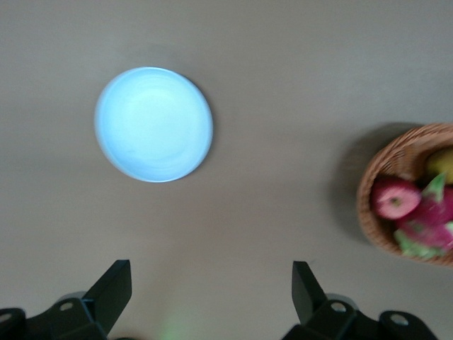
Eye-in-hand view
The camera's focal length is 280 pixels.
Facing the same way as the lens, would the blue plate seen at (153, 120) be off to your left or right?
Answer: left
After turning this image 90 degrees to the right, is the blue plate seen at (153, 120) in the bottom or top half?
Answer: top
